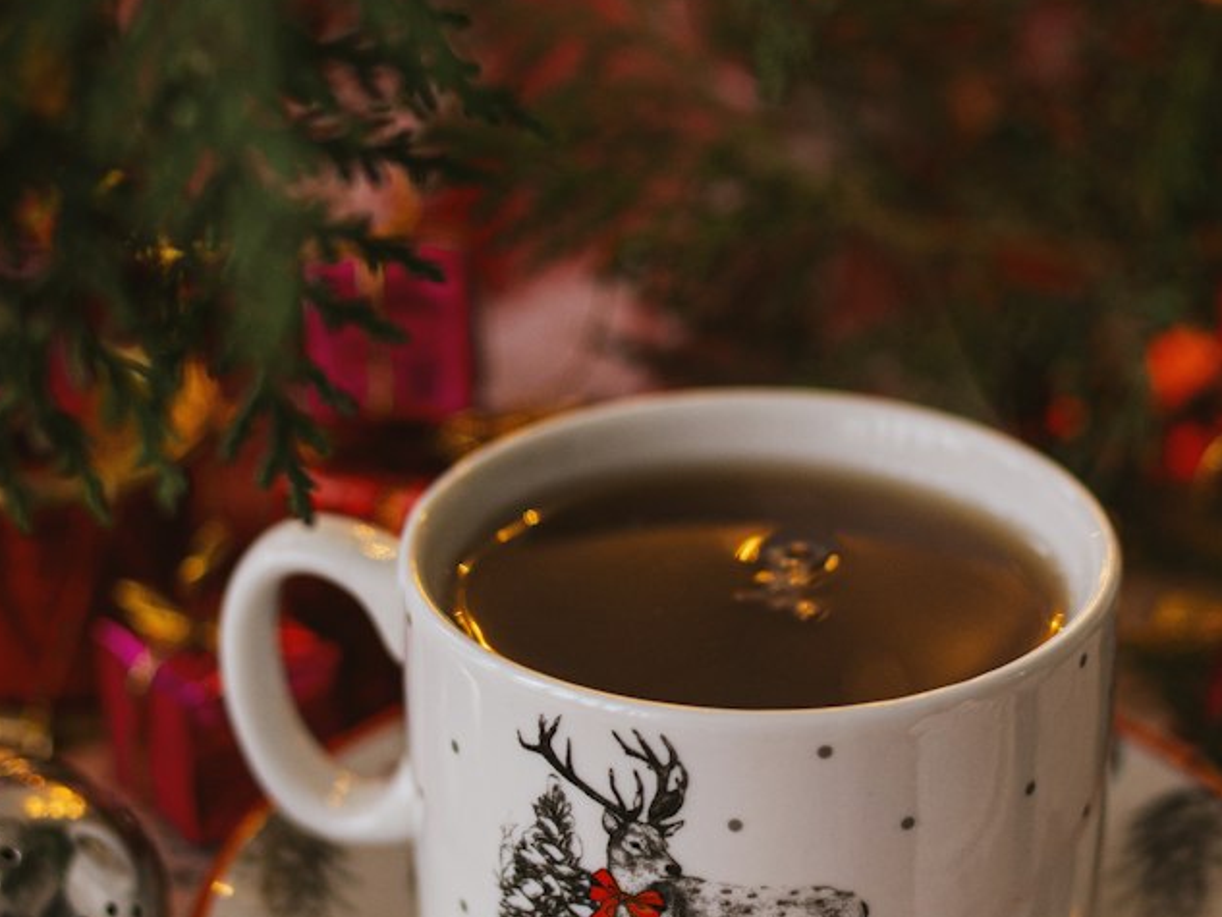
Question: Of the two, the red gift box at pixel x=195, y=721 and the spot at pixel x=1010, y=894, which one is farther back?
Answer: The red gift box at pixel x=195, y=721

Question: Depth estimate for the white ceramic mug, please. Use cm. A rough figure will do. Write numbers in words.
Answer: Thirty-seven centimetres

Question: Less than 50 centimetres between the lens and the spot at pixel x=645, y=825?
Answer: Yes

